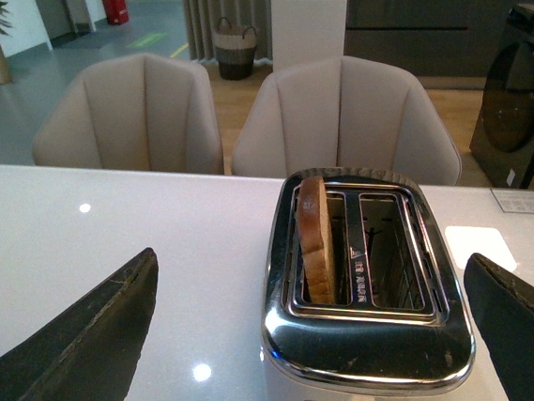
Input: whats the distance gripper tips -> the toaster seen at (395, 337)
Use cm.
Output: About 18.4 cm.
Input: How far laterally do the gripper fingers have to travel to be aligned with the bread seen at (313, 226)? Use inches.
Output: Right 0.7 in.
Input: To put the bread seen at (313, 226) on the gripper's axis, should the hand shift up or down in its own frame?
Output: Down.
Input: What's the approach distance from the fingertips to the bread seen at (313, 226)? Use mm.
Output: About 160 mm.
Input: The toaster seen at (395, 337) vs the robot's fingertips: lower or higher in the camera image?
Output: Lower.
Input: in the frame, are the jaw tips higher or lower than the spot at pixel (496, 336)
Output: Higher.
